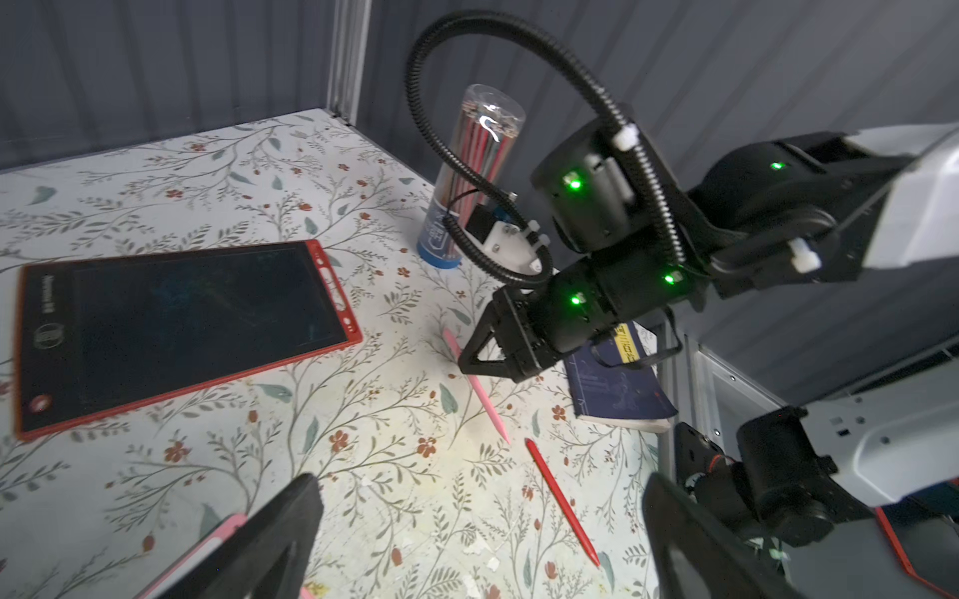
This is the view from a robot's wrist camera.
[request] The gripper must shift which way to line up with the red stylus located at (531, 446), left or right?
[reply] right
[request] The gripper must shift which way to line up with the pink stylus located at (447, 333), left or right?
[reply] left
[request] Looking down the gripper's axis, how far ahead of the tips is the red stylus located at (531, 446) (metres)? Digits only.
[reply] 0.181
